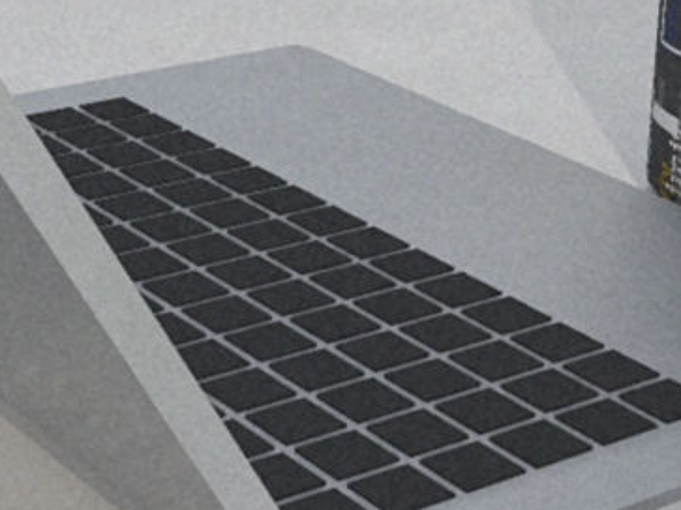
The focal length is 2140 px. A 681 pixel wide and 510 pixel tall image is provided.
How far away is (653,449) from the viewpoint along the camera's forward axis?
46.3cm

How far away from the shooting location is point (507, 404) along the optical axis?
1.572 ft

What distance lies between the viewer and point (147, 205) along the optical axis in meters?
0.589

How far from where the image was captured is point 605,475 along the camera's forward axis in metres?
0.451

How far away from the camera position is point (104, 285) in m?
0.341

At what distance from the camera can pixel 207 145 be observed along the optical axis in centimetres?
63.7

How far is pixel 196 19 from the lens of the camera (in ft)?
2.652

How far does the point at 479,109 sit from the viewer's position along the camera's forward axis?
28.16 inches

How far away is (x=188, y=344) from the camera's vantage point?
1.666ft
